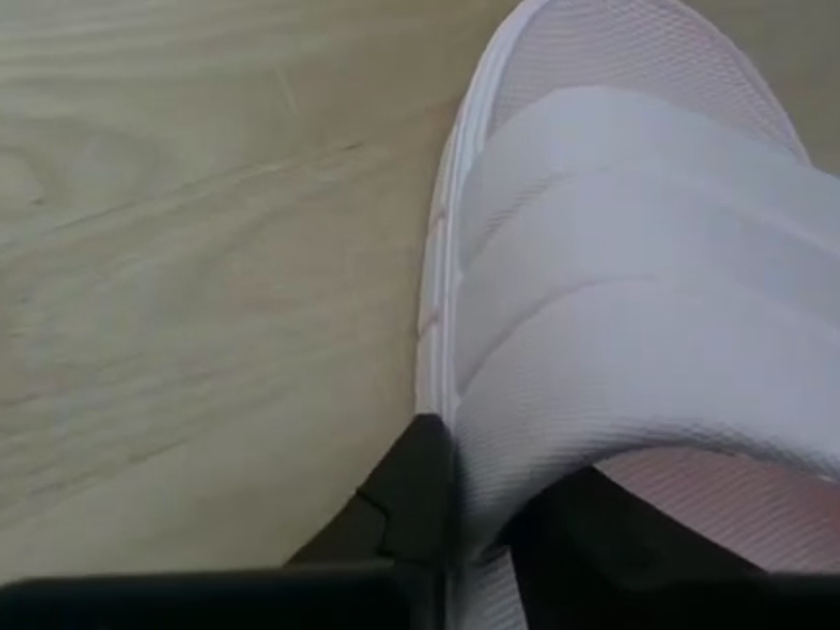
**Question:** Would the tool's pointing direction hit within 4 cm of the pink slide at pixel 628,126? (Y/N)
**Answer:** N

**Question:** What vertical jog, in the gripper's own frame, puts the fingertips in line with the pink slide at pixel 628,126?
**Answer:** up 5.3 cm

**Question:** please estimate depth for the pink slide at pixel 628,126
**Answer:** 15.0 cm

